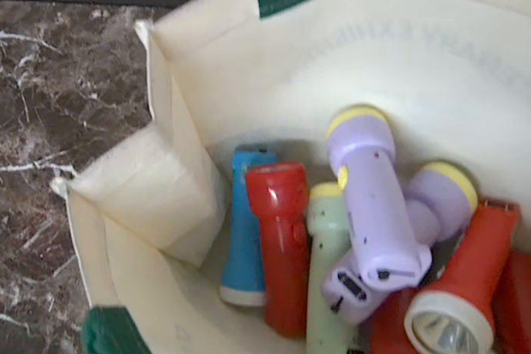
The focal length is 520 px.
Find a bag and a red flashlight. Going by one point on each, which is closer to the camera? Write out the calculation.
Bag: pixel (519, 80), depth ≈ 27.3 cm
Red flashlight: pixel (274, 182), depth ≈ 36.9 cm
Depths: 27.3 < 36.9
Closer: bag
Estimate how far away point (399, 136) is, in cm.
35.5
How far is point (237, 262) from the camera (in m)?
0.414
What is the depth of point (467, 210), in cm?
34.6
